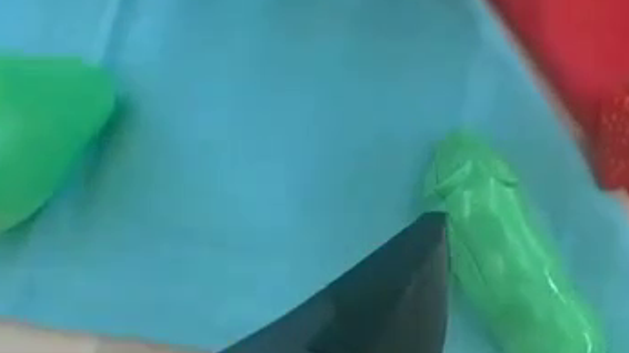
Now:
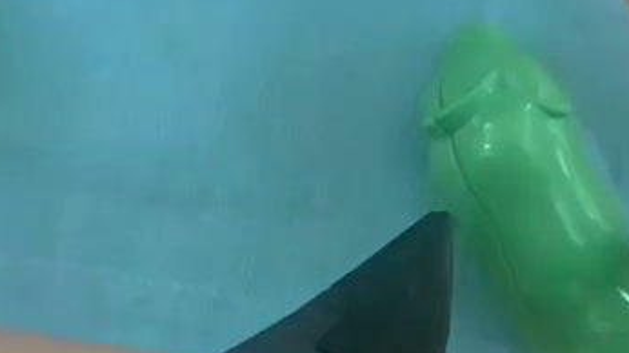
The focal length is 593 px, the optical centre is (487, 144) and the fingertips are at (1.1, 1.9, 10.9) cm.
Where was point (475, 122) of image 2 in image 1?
[458, 191]
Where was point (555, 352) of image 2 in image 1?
[518, 343]
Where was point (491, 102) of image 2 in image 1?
[468, 178]
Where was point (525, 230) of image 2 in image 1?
[495, 262]
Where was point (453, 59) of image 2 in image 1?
[443, 152]
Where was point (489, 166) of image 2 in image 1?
[469, 219]
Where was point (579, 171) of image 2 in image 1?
[525, 220]
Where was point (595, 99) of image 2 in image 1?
[538, 176]
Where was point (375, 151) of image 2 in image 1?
[394, 216]
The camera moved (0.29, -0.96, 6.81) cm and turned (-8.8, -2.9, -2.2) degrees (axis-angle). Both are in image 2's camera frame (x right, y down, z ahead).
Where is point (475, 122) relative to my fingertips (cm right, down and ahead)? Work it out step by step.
In image 1: (458, 191)
Lens distortion: small
With the camera's turn undone = (458, 191) rotated by (8.8, 2.9, 2.2) degrees = (488, 99)
Shift in y = 99 - 122 = -23 px
Pixels from centre = 99 - 144 = -45 px
Depth = (focal length * move down - pixels from centre * move ahead) / shift = (593 * (-0.96) - (-45) * 6.81) / (-23) = (-569.28 - (-306.45)) / (-23) = -262.83 / (-23) = 11.4 cm
Right of the camera = (x - centre x) * depth / focal length = (475 - 487) * 11.4 / 593 = -0.2 cm
Down from the camera = (y - centre y) * depth / focal length = (122 - 144) * 11.4 / 593 = -0.4 cm
From the fingertips = (right, down, depth) - fingertips = (-0.2, -0.4, 11.4) - (1.1, 1.9, 10.9) = (-1.3, -2.3, 0.5) cm
Is that point where the fingertips would close? no
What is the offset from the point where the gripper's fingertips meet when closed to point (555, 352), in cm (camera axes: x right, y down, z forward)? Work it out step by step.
In image 1: (518, 343)
Lens distortion: small
With the camera's turn undone = (518, 343) rotated by (8.8, 2.9, 2.2) degrees = (541, 248)
Shift in y = 248 - 352 = -104 px
Pixels from centre = 248 - 144 = 104 px
Depth = (focal length * move down - pixels from centre * move ahead) / shift = (593 * (-0.96) - 104 * 6.81) / (-104) = (-569.28 - 708.24) / (-104) = -1277.52 / (-104) = 12.3 cm
Right of the camera = (x - centre x) * depth / focal length = (555 - 487) * 12.3 / 593 = 1.4 cm
Down from the camera = (y - centre y) * depth / focal length = (352 - 144) * 12.3 / 593 = 4.3 cm
From the fingertips = (right, down, depth) - fingertips = (1.4, 4.3, 12.3) - (1.1, 1.9, 10.9) = (0.3, 2.4, 1.4) cm
Is that point where the fingertips would close? no
